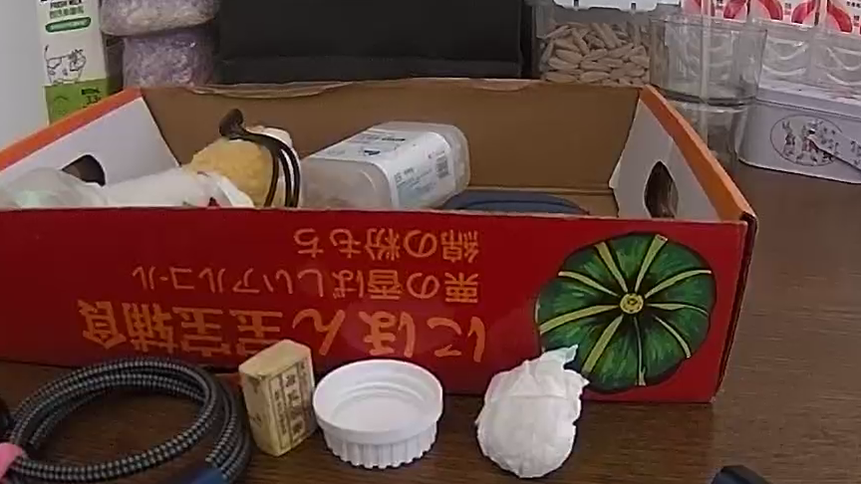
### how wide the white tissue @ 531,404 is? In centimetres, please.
Maybe 3.0 cm.

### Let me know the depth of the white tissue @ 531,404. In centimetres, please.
Around 22.3 cm.

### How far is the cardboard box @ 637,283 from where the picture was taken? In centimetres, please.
It's 23.4 cm away.

